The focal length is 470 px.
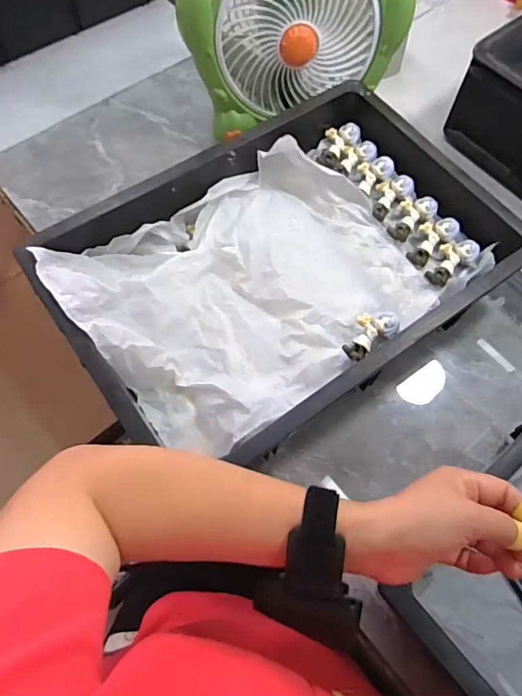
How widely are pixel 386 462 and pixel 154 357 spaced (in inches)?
9.99

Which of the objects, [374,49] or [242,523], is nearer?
[242,523]

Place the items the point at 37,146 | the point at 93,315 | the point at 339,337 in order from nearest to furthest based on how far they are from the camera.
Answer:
the point at 93,315, the point at 339,337, the point at 37,146

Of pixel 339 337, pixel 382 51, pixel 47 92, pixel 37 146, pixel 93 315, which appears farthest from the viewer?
pixel 47 92

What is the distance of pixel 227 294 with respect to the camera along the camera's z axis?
49.9 cm

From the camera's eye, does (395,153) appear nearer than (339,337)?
No

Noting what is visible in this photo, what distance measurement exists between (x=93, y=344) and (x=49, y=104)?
1.614 feet

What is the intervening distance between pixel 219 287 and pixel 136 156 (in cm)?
27.0

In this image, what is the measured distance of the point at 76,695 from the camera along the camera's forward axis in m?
0.204

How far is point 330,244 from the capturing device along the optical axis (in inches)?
21.42

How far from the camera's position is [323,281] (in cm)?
52.0

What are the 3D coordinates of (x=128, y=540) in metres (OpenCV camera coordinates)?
(-0.079, 0.114, 0.274)

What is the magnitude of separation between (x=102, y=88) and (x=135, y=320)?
18.23 inches

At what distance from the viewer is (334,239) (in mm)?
548

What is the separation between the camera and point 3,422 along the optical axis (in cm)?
159.5

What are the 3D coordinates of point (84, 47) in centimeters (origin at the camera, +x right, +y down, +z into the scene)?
(-26.7, -45.5, 73.7)

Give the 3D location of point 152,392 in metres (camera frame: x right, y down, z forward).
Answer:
(-0.109, 0.045, 0.468)

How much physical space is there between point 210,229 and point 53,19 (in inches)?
17.92

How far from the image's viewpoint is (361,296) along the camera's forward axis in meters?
0.519

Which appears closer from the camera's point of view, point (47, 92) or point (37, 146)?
point (37, 146)

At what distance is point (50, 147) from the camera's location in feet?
2.124

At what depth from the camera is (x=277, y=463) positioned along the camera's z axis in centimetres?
46.9

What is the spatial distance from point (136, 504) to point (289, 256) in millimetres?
325
